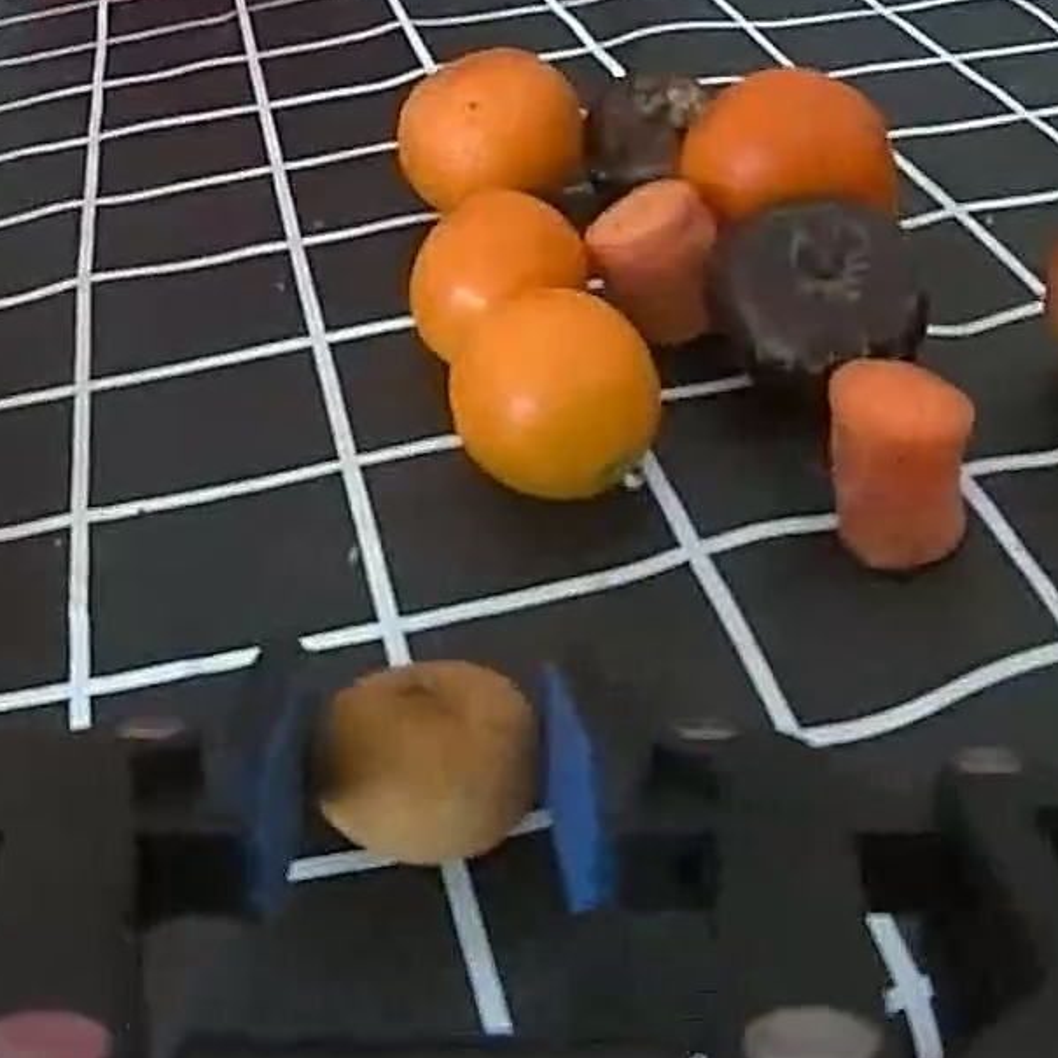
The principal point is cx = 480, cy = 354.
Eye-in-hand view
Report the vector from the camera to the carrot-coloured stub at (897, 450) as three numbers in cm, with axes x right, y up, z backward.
(6.4, -1.2, -17.4)
